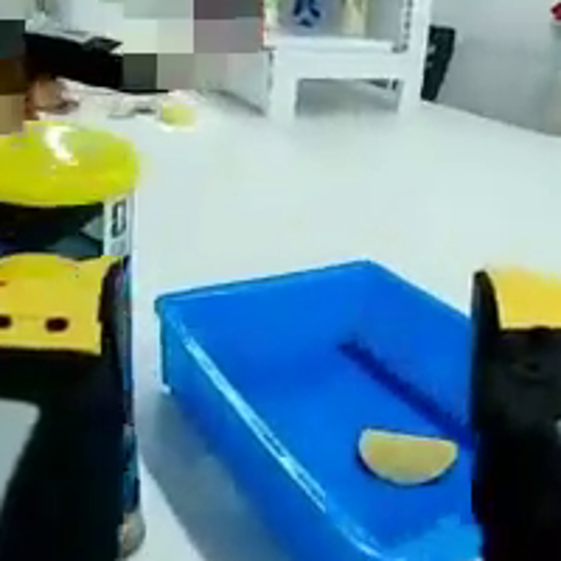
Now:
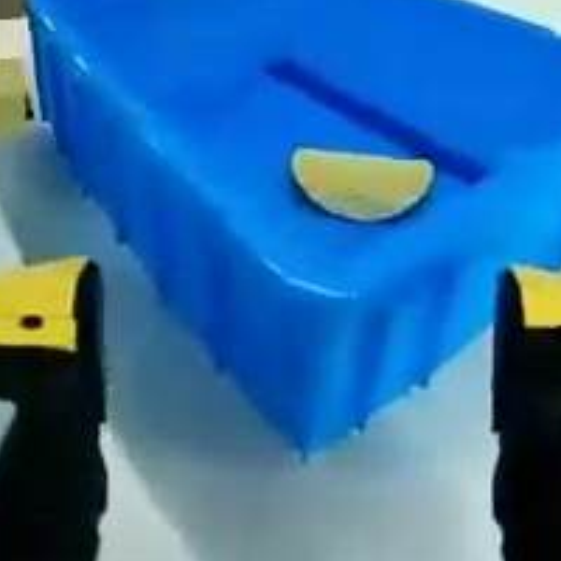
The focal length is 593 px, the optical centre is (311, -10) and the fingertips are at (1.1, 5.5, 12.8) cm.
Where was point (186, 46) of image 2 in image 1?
[278, 332]
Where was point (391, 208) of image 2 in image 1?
[426, 475]
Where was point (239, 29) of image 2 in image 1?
[318, 319]
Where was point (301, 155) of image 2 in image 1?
[365, 436]
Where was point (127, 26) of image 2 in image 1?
[233, 322]
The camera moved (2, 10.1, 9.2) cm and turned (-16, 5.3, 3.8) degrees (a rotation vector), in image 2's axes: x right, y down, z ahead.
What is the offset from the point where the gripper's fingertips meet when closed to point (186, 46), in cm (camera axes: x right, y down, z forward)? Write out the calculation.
Match in image 1: (278, 332)
Lens distortion: too large to triangulate
Depth by eye ~ 30.8 cm
Right of the camera = (x - centre x) * depth / focal length = (186 - 311) * 30.8 / 593 = -6.5 cm
Down from the camera = (y - centre y) * depth / focal length = (46 - (-10)) * 30.8 / 593 = 2.9 cm
Offset = (right, down, depth) - fingertips = (-6.5, 2.9, 30.8) - (1.1, 5.5, 12.8) = (-7.6, -2.6, 18.0) cm
Would closing now pinch that exact spot? no
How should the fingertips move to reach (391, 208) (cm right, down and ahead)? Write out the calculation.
Match in image 1: (426, 475)
Lens distortion: too large to triangulate
Depth by eye ~ 21.6 cm
Right of the camera ~ 3.1 cm
Down from the camera ~ 8.4 cm
Offset = (right, down, depth) - fingertips = (3.1, 8.4, 21.6) - (1.1, 5.5, 12.8) = (2.0, 2.9, 8.8) cm
Would closing now pinch that exact spot? no
